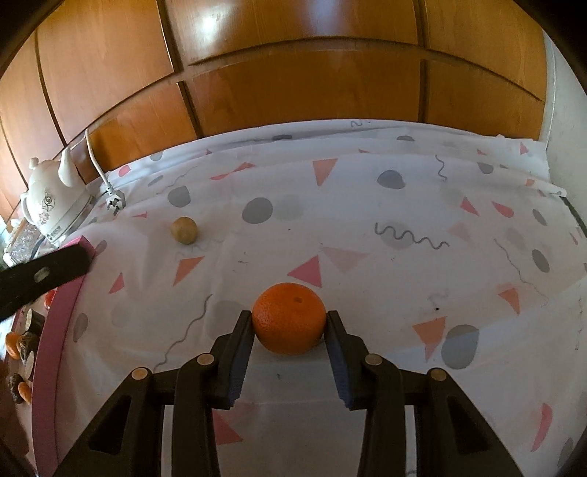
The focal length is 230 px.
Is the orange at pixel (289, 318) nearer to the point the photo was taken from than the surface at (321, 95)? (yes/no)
yes
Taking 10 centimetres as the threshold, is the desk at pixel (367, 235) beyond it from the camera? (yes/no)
yes
